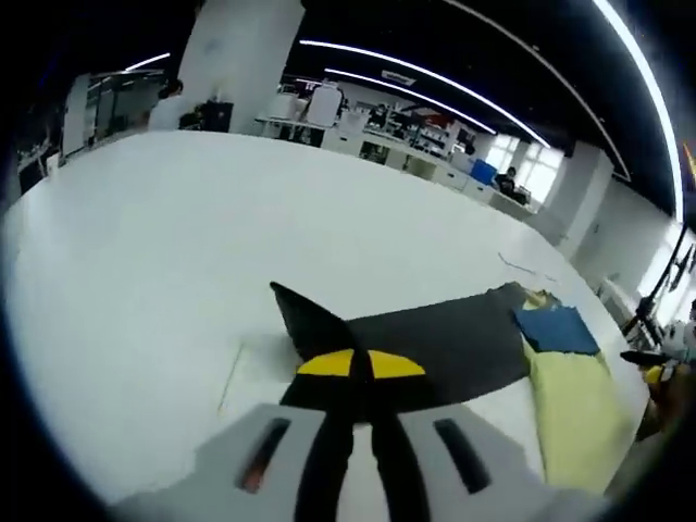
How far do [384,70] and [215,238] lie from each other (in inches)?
238.49

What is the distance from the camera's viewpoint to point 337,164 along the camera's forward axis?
72.1 centimetres

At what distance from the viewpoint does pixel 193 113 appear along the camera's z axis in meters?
1.443

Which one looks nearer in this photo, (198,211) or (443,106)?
(198,211)

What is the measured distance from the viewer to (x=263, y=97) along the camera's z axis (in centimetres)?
208.1

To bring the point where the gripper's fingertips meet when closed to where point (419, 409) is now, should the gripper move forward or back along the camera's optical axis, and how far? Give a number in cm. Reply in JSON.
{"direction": "back", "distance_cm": 6.4}

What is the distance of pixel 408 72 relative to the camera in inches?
156.83

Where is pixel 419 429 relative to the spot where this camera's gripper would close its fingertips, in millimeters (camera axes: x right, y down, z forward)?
(20, -1, -74)

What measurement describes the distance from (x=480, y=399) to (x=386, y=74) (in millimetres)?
6318

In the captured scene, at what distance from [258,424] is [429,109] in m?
7.240

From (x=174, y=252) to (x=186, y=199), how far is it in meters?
0.166

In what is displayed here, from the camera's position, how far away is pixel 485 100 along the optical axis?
3539 millimetres

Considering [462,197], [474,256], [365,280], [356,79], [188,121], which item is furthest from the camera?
[356,79]

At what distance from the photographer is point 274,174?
516 millimetres

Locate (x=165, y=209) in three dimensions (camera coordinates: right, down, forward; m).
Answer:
(-0.342, -0.084, 0.294)

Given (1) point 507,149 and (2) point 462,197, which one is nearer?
(2) point 462,197

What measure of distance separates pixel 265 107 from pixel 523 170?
234.50 inches

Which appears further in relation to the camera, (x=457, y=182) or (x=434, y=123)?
(x=434, y=123)

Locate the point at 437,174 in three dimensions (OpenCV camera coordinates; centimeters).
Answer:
(82.7, -85.3, 217.5)

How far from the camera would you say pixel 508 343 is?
23.8 centimetres

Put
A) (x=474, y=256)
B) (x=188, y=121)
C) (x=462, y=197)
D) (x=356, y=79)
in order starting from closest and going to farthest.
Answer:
1. (x=474, y=256)
2. (x=462, y=197)
3. (x=188, y=121)
4. (x=356, y=79)

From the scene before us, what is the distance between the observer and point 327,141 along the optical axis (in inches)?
78.34

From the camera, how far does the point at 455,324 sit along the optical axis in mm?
244

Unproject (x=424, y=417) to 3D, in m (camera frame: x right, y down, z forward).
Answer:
(0.021, 0.050, 0.056)

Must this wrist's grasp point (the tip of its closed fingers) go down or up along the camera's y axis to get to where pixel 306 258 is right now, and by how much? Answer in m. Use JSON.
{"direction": "up", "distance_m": 0.048}

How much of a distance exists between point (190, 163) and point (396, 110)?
6.466 meters

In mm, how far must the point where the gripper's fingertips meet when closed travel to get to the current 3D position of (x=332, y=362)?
30
